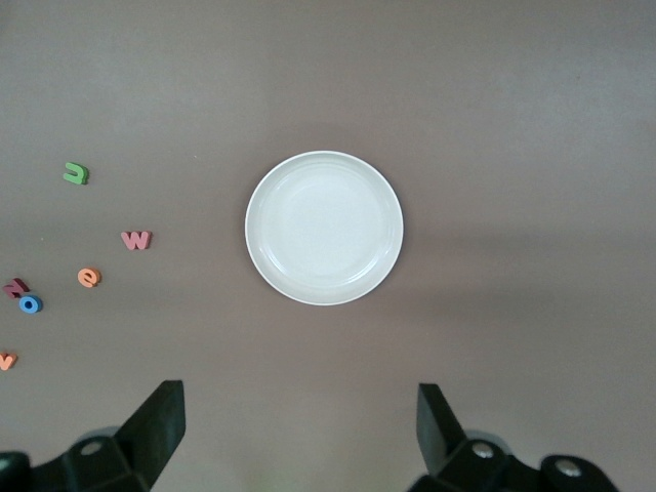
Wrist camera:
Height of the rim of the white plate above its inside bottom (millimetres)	19
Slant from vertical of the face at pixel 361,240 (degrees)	87
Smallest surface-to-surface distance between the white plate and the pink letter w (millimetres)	131
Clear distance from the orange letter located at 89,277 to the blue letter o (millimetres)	67
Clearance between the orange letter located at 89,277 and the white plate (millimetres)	212
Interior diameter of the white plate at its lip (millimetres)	188
